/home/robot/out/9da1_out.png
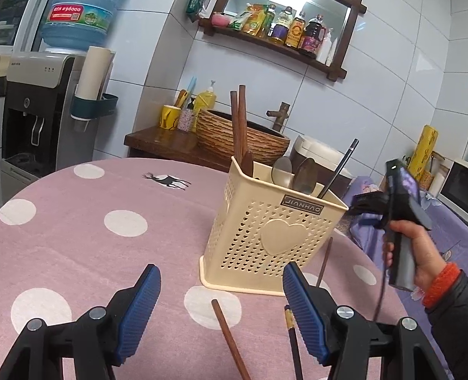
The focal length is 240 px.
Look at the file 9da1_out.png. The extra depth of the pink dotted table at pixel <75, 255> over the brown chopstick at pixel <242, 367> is 0.050 m.
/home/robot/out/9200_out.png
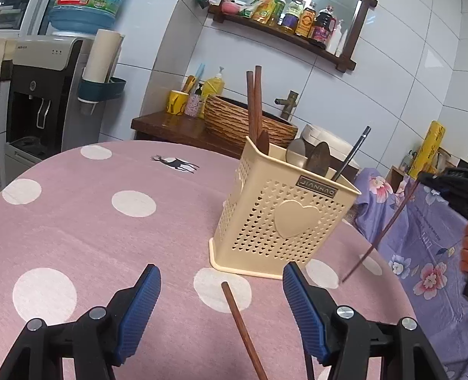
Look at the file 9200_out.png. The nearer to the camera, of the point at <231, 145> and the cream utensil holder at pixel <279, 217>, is the cream utensil holder at pixel <279, 217>.
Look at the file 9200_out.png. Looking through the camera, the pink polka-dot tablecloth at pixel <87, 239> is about 0.232 m away.
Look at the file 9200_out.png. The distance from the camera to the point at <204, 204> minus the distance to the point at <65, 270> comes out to 0.221 m.
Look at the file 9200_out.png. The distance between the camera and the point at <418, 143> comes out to 1.100 m.
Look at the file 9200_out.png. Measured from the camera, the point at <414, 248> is 0.781 m away.
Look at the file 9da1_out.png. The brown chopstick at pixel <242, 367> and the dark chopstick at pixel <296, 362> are 0.067 m apart.
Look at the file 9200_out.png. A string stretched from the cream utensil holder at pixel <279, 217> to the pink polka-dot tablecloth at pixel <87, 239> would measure 0.222 m.
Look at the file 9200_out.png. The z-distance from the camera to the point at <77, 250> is 0.211 m.
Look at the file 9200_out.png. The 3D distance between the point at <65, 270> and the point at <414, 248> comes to 1.152 m.
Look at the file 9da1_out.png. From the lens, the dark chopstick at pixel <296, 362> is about 0.202 m away.
